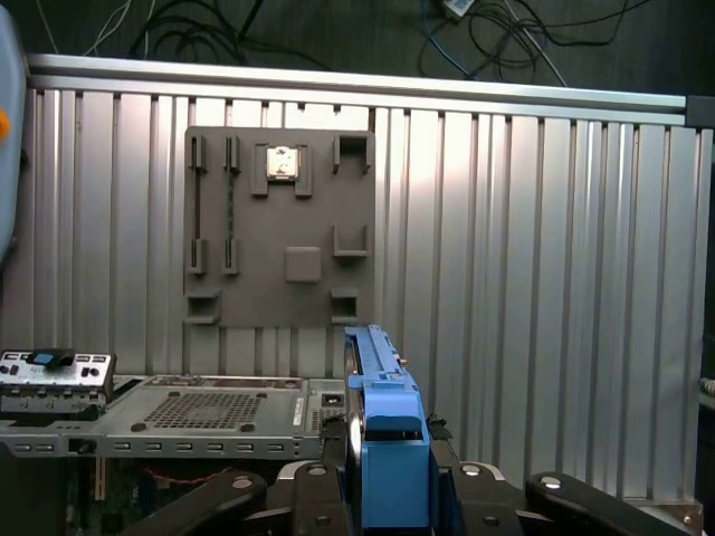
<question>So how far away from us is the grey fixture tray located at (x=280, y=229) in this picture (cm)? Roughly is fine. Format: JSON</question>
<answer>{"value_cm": 49}</answer>
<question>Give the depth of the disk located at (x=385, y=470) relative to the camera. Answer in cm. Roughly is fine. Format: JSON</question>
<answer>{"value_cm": 13}</answer>
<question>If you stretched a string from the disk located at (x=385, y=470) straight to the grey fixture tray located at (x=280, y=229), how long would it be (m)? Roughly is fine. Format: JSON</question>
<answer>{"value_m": 0.38}</answer>
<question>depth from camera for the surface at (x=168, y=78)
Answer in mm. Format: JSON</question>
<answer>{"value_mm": 486}</answer>
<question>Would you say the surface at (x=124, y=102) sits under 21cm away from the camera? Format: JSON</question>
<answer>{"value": false}</answer>
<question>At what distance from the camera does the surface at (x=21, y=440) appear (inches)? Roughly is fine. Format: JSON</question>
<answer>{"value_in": 12}</answer>
